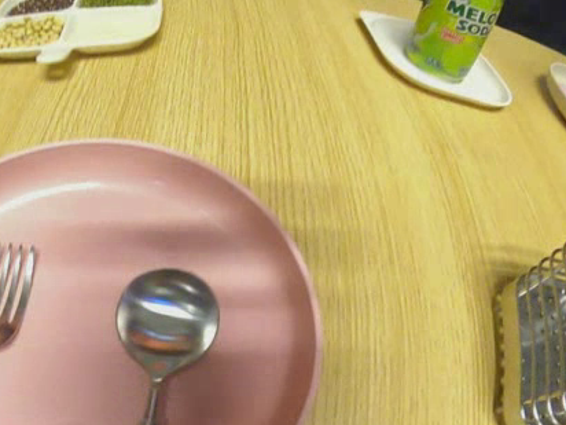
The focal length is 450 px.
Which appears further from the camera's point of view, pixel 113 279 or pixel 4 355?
pixel 113 279

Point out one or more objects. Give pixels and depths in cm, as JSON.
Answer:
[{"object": "wooden-handled steel spoon", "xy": [158, 367], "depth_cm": 17.4}, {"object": "round pink plate", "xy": [81, 198], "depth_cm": 22.4}]

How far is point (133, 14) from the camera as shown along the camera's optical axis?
348 mm

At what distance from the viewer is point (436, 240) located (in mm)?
266

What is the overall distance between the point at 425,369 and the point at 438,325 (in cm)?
3.0

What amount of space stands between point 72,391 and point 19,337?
40 millimetres

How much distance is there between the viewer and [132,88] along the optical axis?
0.304m

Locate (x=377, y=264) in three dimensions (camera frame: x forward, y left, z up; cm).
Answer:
(24.6, -5.3, -3.1)

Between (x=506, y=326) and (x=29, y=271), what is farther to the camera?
(x=506, y=326)

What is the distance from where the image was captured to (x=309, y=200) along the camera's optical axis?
0.265 m

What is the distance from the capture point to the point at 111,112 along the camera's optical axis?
28.5 centimetres

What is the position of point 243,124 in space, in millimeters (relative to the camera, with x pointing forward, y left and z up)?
(297, 23, 67)

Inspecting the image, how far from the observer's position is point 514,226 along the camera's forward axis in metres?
0.290

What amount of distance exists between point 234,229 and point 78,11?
0.947ft

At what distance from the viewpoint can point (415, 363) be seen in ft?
0.704

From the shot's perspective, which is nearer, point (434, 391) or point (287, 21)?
point (434, 391)

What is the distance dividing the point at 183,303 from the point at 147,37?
254 mm

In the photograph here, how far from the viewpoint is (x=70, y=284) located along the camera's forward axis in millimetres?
196
